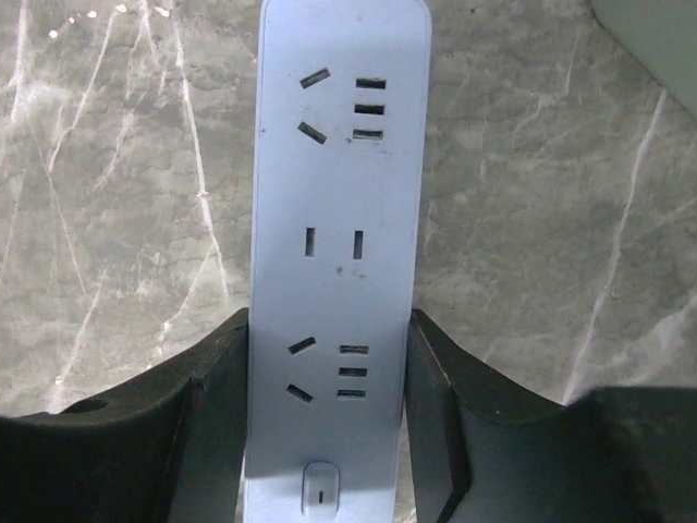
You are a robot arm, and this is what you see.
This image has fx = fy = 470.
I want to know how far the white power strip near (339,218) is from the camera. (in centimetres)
12.1 cm
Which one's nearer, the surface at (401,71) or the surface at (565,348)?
The surface at (401,71)
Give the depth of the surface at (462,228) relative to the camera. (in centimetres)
15.4 cm
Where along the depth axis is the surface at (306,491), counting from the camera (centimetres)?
13.2 cm
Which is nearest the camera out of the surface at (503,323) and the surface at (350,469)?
The surface at (350,469)
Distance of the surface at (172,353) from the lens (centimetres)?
15.6 cm
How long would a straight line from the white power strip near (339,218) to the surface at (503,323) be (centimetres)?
7.3 cm
